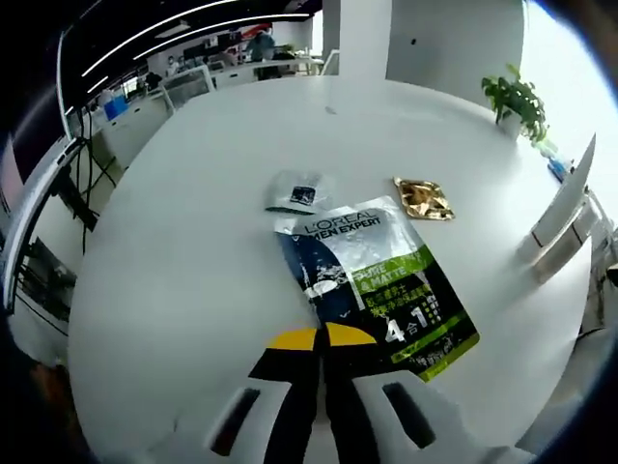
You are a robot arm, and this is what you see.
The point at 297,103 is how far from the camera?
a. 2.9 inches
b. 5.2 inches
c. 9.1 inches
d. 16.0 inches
d.

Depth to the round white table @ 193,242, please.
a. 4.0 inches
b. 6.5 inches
b.

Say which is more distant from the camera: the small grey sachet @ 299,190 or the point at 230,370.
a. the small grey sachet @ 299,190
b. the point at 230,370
a.

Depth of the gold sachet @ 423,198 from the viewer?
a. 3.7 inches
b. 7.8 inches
b.

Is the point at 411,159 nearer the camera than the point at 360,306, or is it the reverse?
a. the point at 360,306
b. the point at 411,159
a.

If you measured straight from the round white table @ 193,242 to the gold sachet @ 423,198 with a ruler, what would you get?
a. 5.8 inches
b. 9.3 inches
b.

